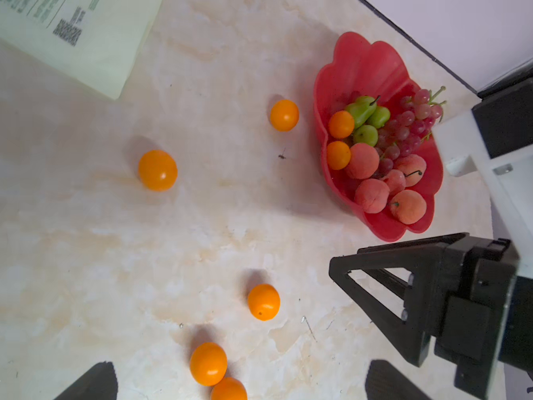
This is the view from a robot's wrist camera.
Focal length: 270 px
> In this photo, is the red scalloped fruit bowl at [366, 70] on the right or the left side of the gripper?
Right
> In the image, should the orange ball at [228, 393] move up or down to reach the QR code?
Up
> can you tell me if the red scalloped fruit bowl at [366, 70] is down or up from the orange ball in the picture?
Up
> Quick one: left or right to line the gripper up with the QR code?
Left
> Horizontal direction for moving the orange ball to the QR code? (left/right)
Left
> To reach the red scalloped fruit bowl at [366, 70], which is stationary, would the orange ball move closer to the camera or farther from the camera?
Farther
